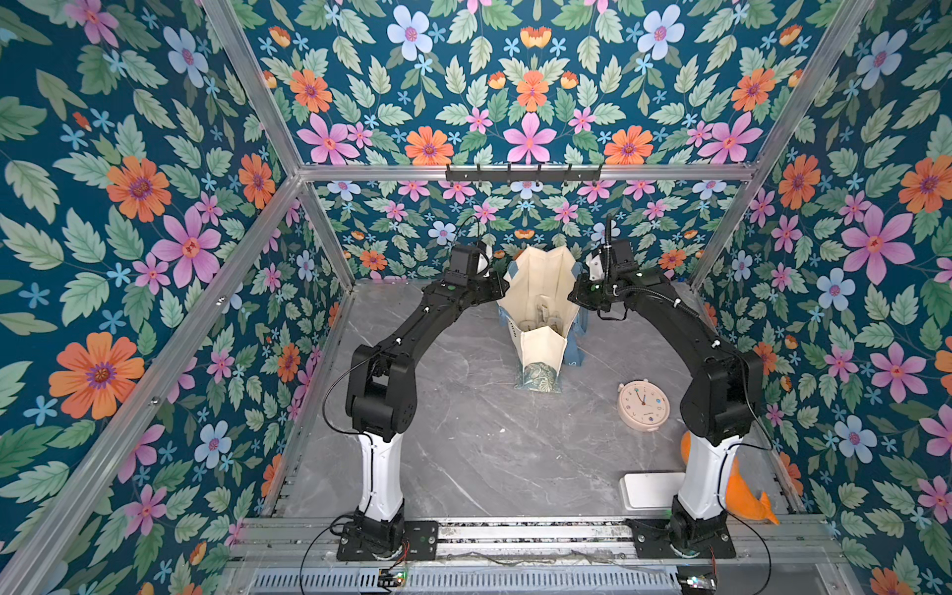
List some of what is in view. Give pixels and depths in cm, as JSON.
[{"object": "aluminium base rail", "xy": [266, 556], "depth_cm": 75.1}, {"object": "black hook rail", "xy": [497, 175], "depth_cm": 93.9}, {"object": "pink round alarm clock", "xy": [643, 404], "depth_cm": 92.2}]
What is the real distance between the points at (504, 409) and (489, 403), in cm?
4.5
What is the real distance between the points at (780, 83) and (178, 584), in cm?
154.1
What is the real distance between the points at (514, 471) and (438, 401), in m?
0.268
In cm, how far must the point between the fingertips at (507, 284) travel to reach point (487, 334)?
21.2
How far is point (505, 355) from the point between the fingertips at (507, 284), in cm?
22.2
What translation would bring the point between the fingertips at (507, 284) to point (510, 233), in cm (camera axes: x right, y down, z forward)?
1.1, -17.3, 17.7
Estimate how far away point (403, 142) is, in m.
0.902
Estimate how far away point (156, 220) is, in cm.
59.6
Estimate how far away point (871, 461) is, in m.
0.684
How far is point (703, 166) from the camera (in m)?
0.948
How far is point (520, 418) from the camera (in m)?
0.932
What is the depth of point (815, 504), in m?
0.808
